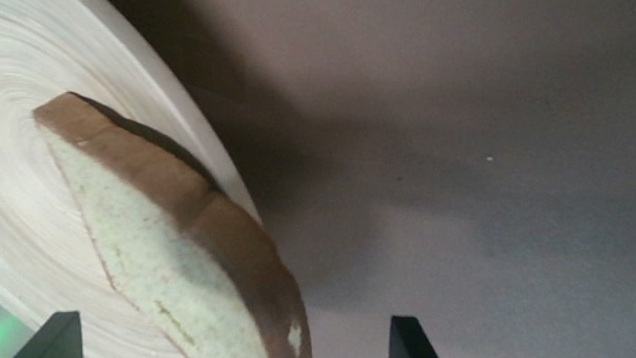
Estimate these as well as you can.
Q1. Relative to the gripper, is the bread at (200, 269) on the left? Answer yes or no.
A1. yes

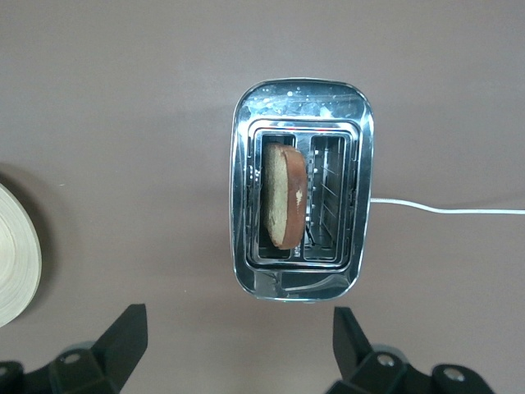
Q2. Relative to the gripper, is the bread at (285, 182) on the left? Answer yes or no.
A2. no

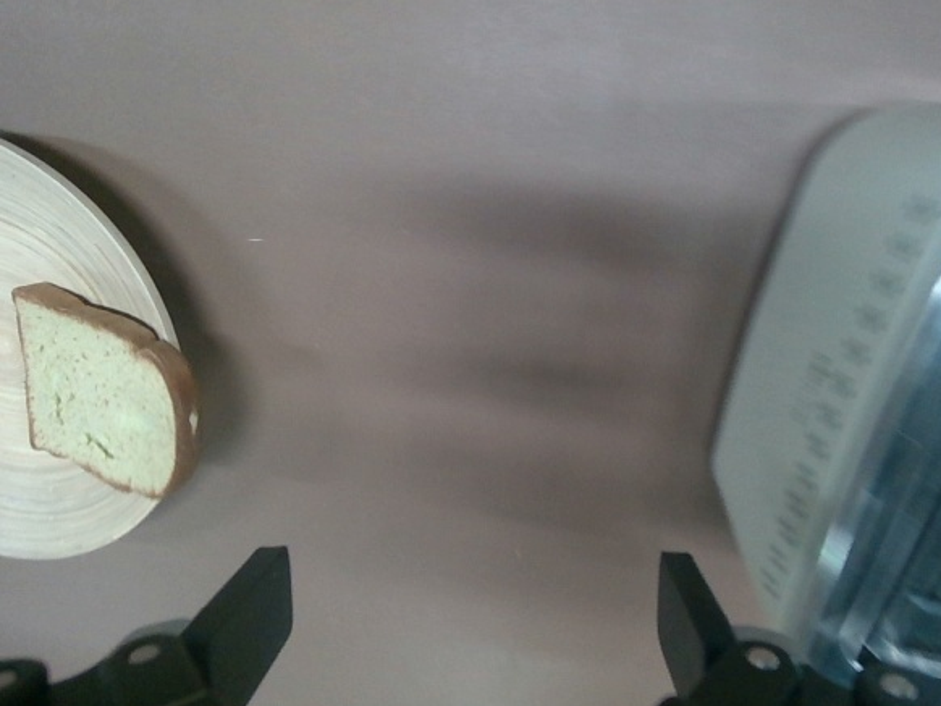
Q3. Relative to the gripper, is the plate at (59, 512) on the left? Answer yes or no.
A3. yes

